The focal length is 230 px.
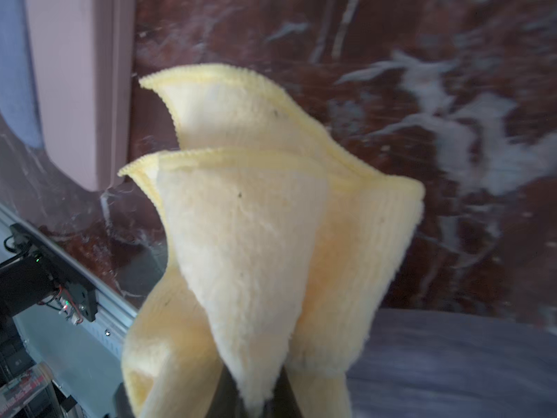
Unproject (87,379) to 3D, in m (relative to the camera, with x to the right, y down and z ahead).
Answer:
(-0.402, 0.334, 0.448)

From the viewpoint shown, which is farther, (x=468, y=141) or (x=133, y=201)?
(x=133, y=201)

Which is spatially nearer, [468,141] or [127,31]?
[468,141]

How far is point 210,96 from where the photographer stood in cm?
8.5

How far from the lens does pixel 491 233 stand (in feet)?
0.375

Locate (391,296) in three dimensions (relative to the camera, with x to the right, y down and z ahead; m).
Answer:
(0.063, 0.046, 0.141)

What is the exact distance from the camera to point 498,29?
0.093 m

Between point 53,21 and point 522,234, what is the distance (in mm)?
270

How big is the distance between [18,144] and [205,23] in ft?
1.012

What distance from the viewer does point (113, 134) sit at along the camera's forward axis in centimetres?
16.4

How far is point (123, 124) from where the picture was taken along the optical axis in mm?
168

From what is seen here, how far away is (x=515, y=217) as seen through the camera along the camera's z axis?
0.110 meters

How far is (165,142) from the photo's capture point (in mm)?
167

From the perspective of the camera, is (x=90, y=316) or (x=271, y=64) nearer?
(x=271, y=64)

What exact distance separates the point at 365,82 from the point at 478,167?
0.058 metres

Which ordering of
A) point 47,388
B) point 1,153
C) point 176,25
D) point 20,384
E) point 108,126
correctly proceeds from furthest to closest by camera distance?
point 47,388 → point 20,384 → point 1,153 → point 108,126 → point 176,25

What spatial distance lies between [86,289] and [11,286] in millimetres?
95

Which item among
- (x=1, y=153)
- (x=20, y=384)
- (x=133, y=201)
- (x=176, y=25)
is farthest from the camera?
(x=20, y=384)

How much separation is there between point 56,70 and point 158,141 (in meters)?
0.077

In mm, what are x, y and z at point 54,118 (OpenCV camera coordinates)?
(-173, -65, 163)

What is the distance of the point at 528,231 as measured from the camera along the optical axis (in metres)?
0.110

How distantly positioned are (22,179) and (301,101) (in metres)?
0.396

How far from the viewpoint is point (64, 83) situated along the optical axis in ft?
0.476
